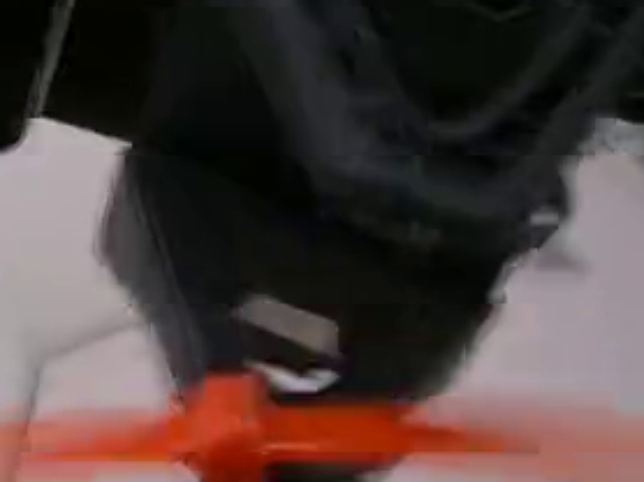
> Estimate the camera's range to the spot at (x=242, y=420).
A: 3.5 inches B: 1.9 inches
A: 3.5 inches
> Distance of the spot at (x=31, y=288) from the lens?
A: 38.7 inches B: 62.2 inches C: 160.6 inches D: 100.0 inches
A: 38.7 inches
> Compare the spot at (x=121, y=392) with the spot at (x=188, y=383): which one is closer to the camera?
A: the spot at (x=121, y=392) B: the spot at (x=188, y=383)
B: the spot at (x=188, y=383)
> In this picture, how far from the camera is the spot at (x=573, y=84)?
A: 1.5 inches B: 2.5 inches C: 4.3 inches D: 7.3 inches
C: 4.3 inches
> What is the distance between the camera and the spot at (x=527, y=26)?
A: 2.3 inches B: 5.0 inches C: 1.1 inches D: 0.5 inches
B: 5.0 inches
